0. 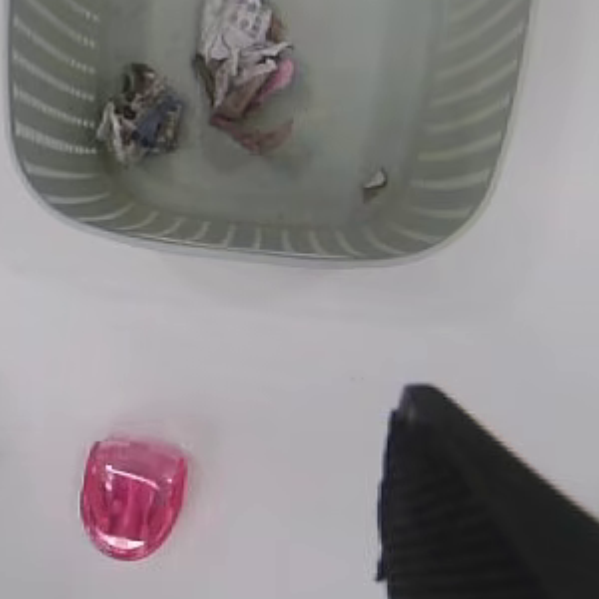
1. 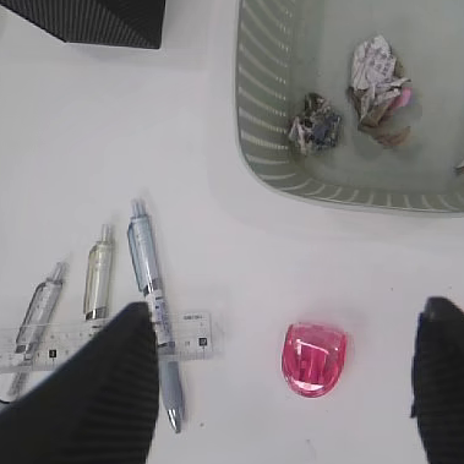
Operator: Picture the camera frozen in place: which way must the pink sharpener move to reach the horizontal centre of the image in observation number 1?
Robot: left
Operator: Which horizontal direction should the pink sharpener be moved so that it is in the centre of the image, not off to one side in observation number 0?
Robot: right
